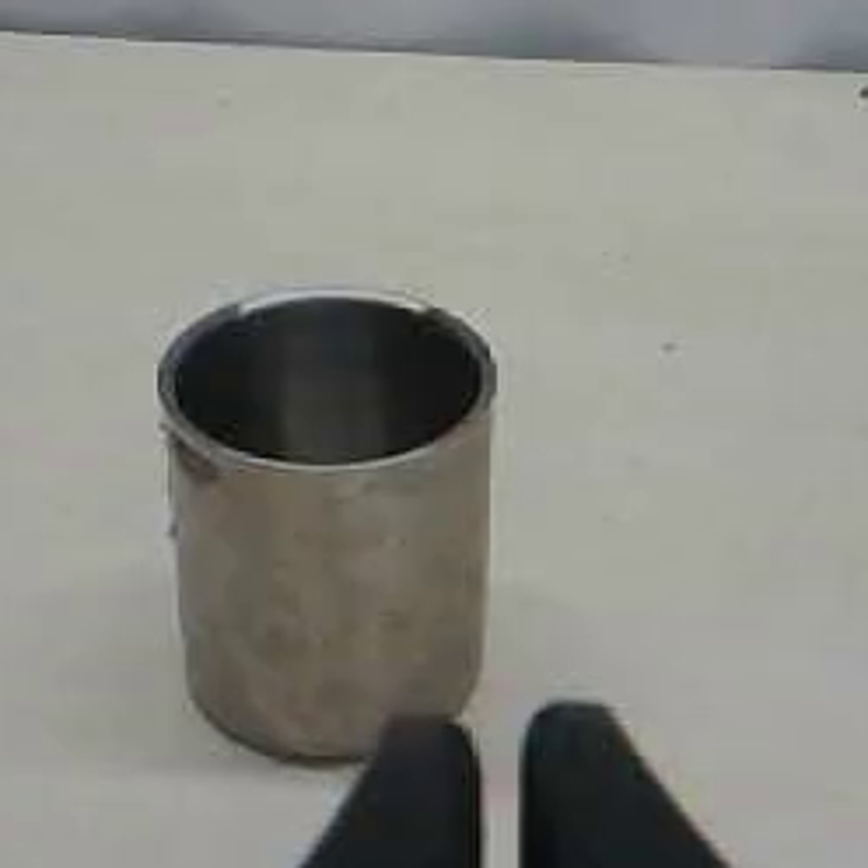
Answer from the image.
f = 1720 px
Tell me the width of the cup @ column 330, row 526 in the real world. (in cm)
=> Maybe 6.8 cm.
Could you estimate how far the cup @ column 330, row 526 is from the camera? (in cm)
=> 33.8 cm or so.
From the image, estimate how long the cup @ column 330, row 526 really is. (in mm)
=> About 103 mm.
